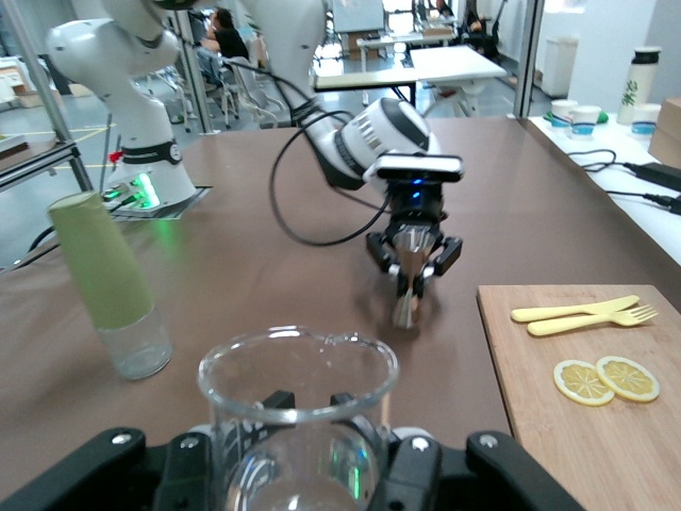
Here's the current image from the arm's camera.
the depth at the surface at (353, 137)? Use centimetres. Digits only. 58.9
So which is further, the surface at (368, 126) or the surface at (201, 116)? surface at (201, 116)
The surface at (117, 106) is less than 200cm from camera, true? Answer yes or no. Yes.
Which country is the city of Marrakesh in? Marrakesh is in Morocco.
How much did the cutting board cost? The photo doesn't show what the cutting board cost, so I can't tell.
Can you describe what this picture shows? A gripper holds a clear glass over a brown table while a white robot arm across from it grips a metal jigger, with a cutting board, cutlery and lemon slices to the right.
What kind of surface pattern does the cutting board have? Light wood grain
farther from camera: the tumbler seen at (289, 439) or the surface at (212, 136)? surface at (212, 136)
